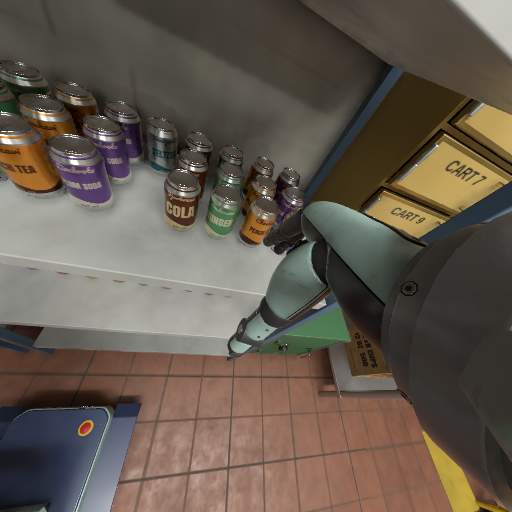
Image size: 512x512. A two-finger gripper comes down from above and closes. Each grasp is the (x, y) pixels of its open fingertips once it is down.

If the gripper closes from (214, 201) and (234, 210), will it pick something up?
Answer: No

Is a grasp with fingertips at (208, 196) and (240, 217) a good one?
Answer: Yes

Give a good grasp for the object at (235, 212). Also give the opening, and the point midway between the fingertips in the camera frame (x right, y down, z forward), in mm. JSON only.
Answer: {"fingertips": [[204, 198], [244, 212]], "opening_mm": 86, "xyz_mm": [-65, -107, 387]}

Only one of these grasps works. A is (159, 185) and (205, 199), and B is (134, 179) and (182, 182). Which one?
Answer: A

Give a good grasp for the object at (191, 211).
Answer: [[158, 188], [205, 197]]

